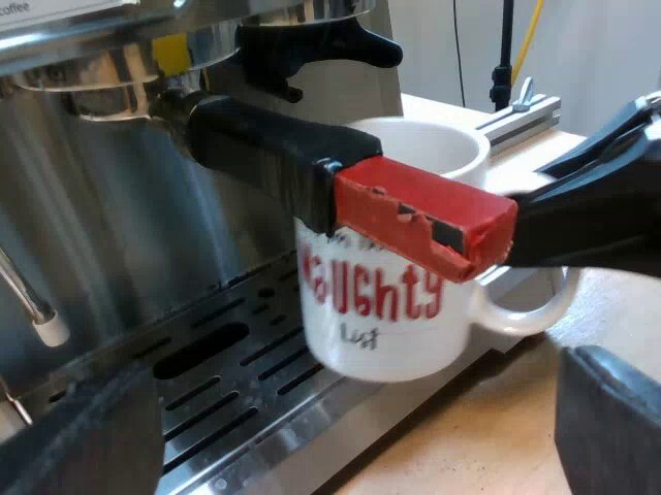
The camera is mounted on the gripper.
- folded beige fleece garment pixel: Not in the image.
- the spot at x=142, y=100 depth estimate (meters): 0.23
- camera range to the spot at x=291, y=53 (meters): 0.30
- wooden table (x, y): x=485, y=433
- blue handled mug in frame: No.
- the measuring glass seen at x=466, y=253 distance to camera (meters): Measuring glass not visible.
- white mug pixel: x=382, y=330
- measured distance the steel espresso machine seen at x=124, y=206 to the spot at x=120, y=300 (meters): 0.05
